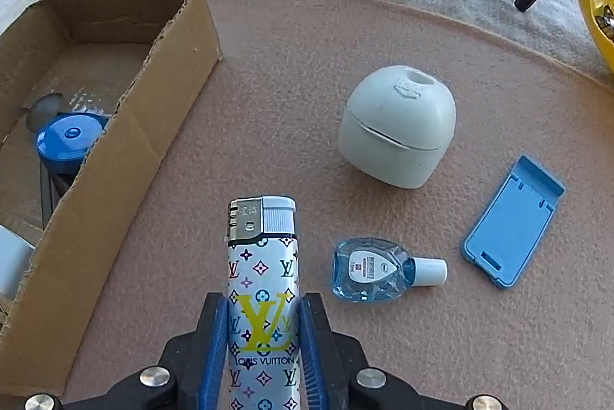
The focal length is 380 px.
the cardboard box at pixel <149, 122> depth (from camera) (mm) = 196
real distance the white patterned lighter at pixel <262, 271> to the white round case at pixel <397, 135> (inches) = 3.4
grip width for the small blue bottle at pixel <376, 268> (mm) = 27
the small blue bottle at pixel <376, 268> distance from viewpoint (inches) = 6.5
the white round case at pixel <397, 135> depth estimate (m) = 0.156
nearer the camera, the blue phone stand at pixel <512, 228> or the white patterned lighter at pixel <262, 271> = white patterned lighter
